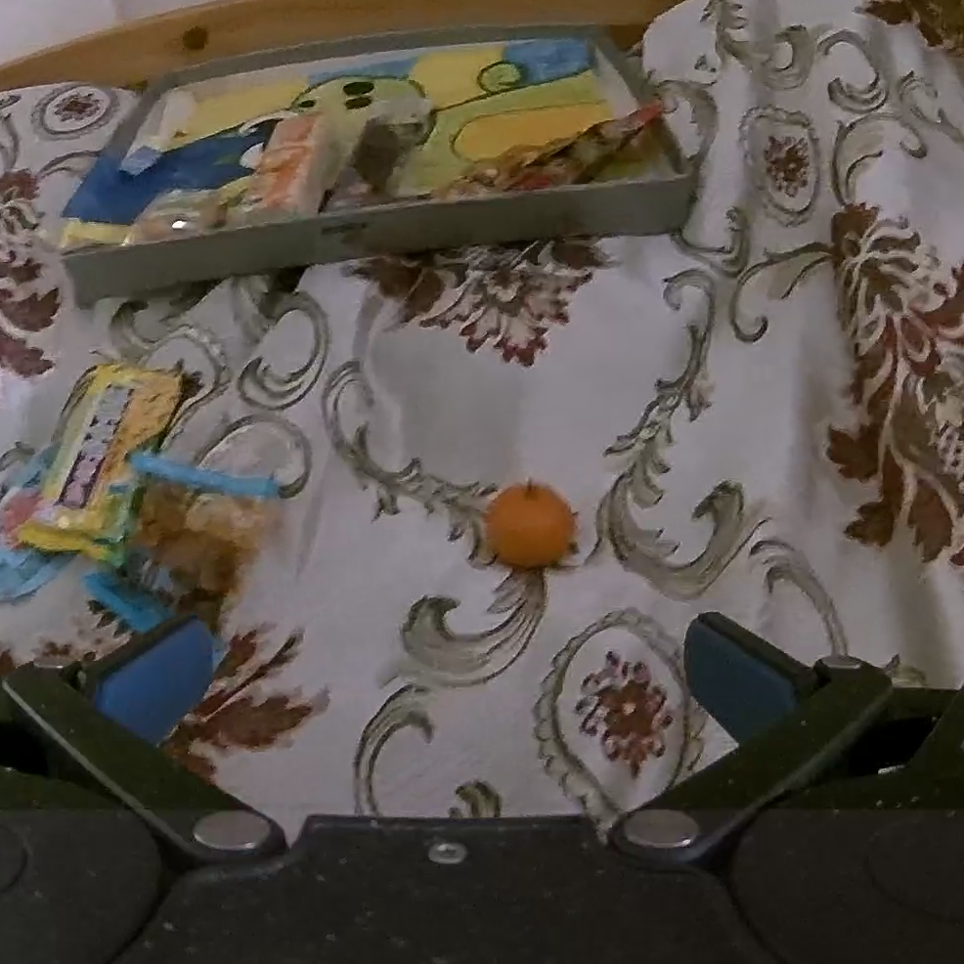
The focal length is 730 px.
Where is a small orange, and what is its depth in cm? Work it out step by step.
Location: (530, 524)
Edges: (481, 527), (577, 527)
Apparent size = 577 - 481 = 96 px
Actual size: about 4.0 cm
Distance = focal length * actual size / apparent size = 730 * 4.0 / 96 = 30.4 cm
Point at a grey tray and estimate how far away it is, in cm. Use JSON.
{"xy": [380, 229], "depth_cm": 36.6}
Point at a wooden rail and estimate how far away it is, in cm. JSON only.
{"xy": [341, 10], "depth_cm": 50.3}
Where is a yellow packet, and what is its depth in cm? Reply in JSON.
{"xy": [98, 463], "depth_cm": 32.5}
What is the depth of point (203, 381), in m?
0.368
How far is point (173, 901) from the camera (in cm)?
4.5
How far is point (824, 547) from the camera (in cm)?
25.4
